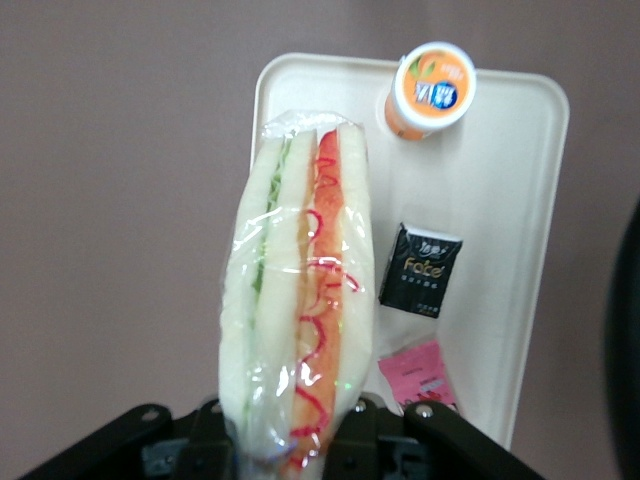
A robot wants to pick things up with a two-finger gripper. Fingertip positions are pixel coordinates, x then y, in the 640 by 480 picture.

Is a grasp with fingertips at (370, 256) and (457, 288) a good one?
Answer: Yes

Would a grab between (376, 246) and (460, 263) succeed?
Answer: Yes

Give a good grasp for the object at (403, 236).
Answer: [[375, 256], [454, 277]]

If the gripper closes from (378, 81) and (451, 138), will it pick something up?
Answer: Yes

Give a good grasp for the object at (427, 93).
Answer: [[386, 62], [462, 131]]

